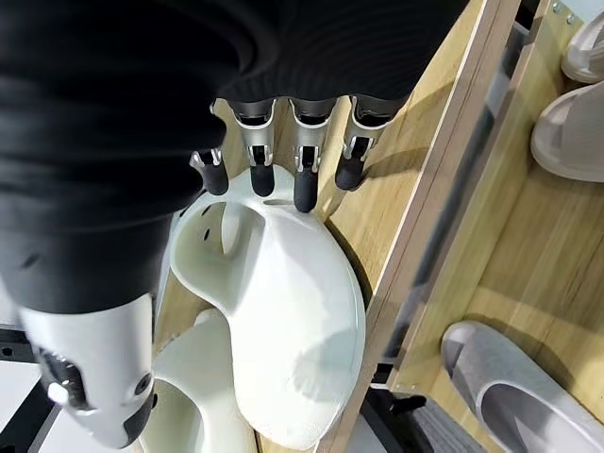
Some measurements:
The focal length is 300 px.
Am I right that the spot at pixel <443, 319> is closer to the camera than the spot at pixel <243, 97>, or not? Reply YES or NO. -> NO
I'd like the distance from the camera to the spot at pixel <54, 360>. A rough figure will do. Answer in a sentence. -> Looking through the camera, the spot at pixel <54, 360> is about 6 centimeters away.
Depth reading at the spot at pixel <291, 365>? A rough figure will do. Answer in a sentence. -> The distance between the lens and the spot at pixel <291, 365> is 16 centimeters.
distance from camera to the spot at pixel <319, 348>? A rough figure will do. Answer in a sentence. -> In camera coordinates, the spot at pixel <319, 348> has a depth of 15 centimeters.
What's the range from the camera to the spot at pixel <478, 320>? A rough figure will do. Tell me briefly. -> The depth of the spot at pixel <478, 320> is 40 centimeters.
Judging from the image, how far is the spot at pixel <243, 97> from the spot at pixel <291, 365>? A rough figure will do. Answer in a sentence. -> The spot at pixel <291, 365> lies at a distance from the spot at pixel <243, 97> of about 13 centimeters.
